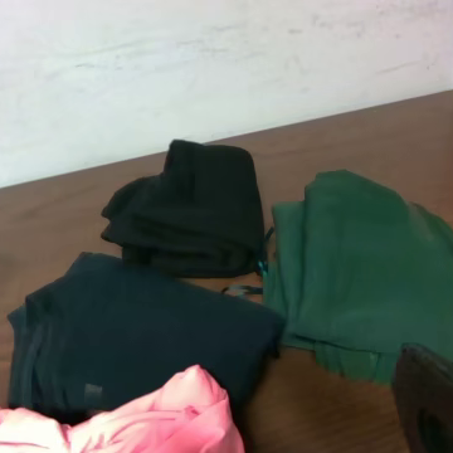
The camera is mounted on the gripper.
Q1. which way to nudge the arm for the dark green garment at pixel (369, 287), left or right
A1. right

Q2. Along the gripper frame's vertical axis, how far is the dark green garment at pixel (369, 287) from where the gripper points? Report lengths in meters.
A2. 0.075m down

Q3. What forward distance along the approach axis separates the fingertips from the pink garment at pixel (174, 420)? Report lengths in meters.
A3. about 0.074m

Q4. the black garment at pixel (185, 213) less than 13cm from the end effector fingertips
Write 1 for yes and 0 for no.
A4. 0

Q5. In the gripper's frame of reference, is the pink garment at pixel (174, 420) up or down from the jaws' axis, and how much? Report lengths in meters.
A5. 0.105m down

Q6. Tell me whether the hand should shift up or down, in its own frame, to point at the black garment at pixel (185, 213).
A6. down

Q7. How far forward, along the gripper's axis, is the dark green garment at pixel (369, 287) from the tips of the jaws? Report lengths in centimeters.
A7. about 15.1cm

